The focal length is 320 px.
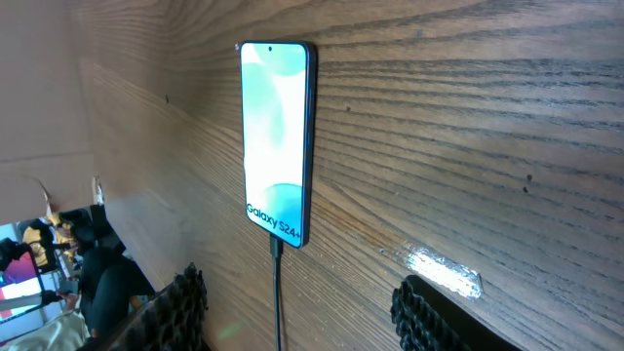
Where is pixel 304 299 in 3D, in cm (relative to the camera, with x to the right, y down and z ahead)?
(-0.4, 11.2, 28.0)

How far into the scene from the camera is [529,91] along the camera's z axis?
13.3cm

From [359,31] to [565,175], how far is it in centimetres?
12.6

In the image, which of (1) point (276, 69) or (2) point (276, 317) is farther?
(2) point (276, 317)

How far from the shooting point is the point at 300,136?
0.23 meters

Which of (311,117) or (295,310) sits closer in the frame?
(311,117)

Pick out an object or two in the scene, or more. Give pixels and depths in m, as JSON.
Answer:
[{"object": "charger", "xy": [276, 292], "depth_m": 0.304}]

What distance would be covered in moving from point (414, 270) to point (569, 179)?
0.312ft

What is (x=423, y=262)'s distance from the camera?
187 mm

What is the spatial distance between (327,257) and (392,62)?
0.491 ft

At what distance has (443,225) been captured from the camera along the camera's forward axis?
0.17m

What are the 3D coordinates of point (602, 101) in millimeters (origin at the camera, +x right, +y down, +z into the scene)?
(110, -27, 118)

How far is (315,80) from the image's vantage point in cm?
21.5

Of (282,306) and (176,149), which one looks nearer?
(282,306)

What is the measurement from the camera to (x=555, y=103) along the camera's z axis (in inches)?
5.02

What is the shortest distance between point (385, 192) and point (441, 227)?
0.124 feet

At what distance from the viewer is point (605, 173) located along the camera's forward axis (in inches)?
4.78

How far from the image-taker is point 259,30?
0.804 feet
